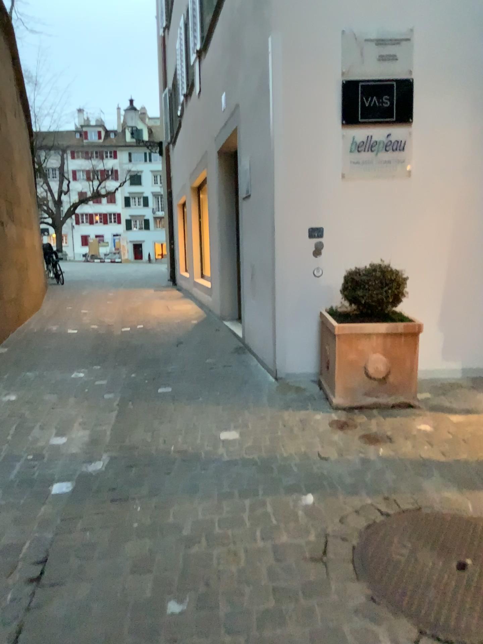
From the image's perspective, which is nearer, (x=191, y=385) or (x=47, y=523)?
(x=47, y=523)

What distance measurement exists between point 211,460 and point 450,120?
114 inches

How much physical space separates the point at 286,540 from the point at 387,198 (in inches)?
105

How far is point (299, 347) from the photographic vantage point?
13.0ft

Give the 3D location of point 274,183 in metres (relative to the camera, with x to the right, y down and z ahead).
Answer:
(0.24, -0.94, 3.81)

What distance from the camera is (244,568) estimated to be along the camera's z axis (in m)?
1.87

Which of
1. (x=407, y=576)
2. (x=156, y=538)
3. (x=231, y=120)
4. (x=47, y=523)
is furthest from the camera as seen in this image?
(x=231, y=120)

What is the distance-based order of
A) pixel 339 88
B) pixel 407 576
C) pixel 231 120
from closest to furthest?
pixel 407 576 → pixel 339 88 → pixel 231 120

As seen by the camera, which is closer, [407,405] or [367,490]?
[367,490]

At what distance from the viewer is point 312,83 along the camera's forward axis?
3758 mm

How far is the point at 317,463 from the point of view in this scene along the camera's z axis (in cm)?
266

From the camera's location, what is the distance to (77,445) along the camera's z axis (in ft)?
9.80

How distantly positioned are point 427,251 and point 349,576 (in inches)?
106

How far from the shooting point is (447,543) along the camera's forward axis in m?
1.99

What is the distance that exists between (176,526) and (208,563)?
29 cm

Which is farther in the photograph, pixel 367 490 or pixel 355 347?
pixel 355 347

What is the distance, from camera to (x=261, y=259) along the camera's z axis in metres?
4.16

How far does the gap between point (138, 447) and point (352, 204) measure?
7.46 ft

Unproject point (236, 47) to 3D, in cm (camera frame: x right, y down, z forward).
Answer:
(-3, -234, 466)

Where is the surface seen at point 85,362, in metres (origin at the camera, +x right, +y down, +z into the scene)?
(-1.35, 0.41, 4.65)

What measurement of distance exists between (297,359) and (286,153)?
1.50 meters

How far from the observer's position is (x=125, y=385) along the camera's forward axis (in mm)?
4023

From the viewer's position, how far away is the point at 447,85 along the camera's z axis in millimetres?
3773
